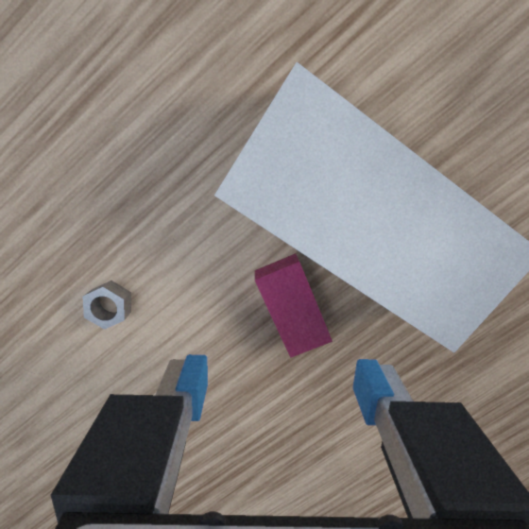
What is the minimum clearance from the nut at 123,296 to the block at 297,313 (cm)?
6

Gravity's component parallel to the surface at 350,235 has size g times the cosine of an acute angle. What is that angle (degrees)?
90

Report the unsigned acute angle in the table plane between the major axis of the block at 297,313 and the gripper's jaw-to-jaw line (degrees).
65

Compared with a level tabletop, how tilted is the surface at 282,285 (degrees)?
0

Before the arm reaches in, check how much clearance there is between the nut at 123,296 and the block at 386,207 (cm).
7

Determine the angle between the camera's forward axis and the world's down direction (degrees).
16

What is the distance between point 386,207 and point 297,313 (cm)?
7

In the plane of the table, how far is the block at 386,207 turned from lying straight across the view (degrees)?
34

